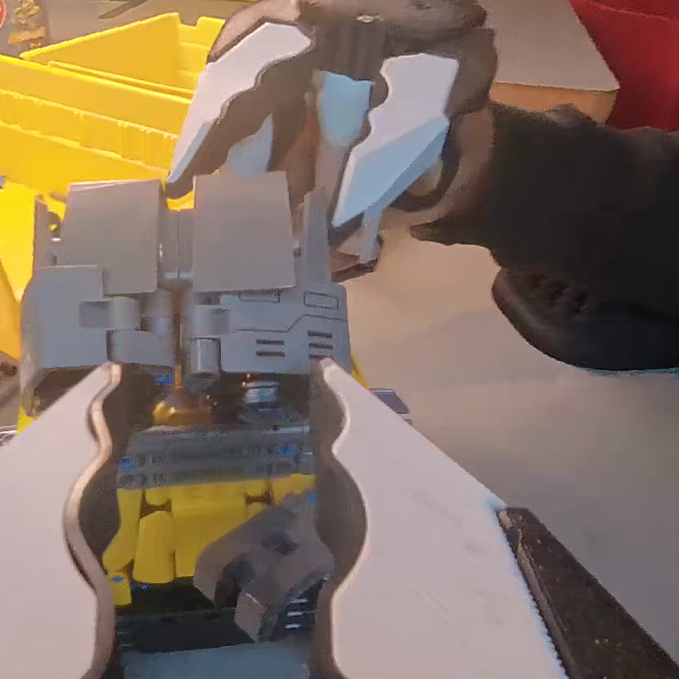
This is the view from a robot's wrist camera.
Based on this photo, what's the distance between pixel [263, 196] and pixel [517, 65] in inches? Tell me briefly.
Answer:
It's about 28 inches.
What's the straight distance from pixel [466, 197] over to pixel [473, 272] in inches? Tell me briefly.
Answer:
Somewhere around 7 inches.
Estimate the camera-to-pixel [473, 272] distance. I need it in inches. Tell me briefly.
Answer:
That's 21 inches.
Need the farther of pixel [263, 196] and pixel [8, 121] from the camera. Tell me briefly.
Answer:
pixel [8, 121]
